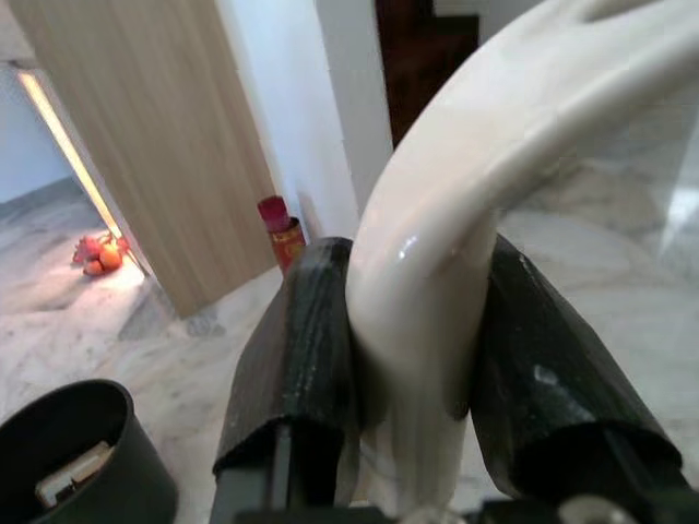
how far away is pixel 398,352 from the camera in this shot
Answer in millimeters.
64 mm

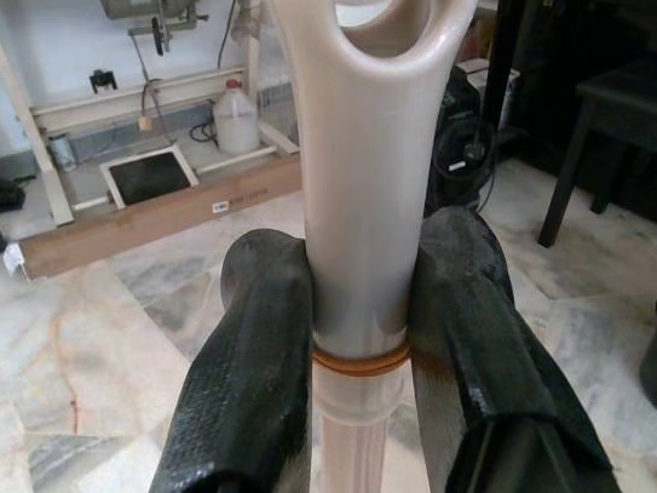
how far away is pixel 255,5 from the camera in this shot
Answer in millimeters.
1483 mm

